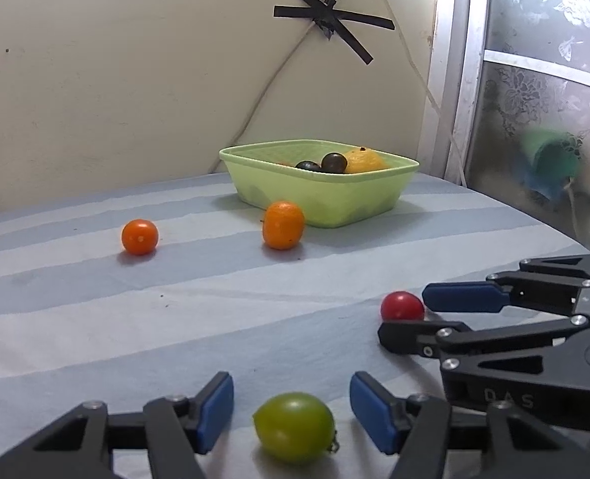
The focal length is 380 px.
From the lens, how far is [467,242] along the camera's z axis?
1.115ft

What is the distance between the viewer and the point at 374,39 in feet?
1.909

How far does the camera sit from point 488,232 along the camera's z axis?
370 mm

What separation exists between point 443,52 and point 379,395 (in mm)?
710

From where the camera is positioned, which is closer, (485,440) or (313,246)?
(485,440)

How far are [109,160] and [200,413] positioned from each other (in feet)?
1.510

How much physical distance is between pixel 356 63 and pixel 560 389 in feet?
1.996

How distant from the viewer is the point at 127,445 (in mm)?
81

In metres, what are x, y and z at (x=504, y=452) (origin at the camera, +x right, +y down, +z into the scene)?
(0.043, 0.042, 0.058)

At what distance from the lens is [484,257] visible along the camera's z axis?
0.312 metres

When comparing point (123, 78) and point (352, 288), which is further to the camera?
point (123, 78)

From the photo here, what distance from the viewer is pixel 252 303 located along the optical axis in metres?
0.224

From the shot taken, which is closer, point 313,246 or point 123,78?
point 313,246

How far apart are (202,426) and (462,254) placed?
28.3 cm

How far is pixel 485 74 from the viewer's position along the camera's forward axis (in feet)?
1.981

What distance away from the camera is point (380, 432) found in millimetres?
102

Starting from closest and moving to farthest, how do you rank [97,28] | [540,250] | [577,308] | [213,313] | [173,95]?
[577,308] → [213,313] → [540,250] → [97,28] → [173,95]

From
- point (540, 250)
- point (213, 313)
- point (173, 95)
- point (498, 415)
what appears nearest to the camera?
point (498, 415)

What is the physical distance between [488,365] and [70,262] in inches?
11.26

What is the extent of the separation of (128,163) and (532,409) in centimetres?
51.9

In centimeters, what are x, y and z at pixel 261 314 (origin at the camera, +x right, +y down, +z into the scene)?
(-2.0, 4.3, 21.4)

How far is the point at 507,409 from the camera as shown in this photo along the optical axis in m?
0.081

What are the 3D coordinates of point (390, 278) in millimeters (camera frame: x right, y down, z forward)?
(68, 27, 262)
